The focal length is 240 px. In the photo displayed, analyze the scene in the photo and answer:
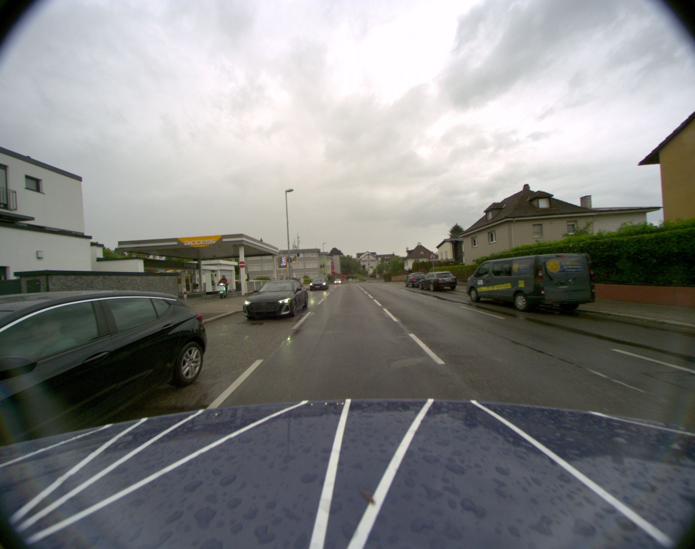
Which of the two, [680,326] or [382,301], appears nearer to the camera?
[680,326]

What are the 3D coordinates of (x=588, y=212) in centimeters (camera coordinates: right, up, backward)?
(2305, 624, -2346)

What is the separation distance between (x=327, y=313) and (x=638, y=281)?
11.4m

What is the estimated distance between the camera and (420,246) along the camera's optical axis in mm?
68815

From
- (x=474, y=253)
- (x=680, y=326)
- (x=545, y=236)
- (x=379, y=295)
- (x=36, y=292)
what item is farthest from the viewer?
(x=474, y=253)

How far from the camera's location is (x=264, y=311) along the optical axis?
858cm

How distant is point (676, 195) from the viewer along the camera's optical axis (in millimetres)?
12268

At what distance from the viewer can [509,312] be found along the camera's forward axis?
9.38 m

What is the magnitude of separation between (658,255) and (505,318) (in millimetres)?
4646

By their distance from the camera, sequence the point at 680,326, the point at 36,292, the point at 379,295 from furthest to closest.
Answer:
the point at 379,295 → the point at 36,292 → the point at 680,326

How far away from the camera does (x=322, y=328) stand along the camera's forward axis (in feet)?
25.3

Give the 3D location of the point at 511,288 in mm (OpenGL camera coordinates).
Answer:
(6016, -402, -9003)

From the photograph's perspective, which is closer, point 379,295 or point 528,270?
point 528,270

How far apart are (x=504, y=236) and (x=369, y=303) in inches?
755

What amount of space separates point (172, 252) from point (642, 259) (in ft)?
102

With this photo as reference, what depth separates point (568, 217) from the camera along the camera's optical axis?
2337 cm

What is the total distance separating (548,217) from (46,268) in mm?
34409

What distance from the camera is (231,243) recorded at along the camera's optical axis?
2051 cm

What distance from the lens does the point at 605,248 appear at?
9.18m

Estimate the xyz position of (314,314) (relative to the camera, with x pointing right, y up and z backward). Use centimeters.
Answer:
(-150, -160, -1053)

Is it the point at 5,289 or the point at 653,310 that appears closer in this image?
the point at 5,289

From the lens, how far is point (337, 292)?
2260 centimetres

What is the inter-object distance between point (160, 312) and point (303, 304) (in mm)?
8108
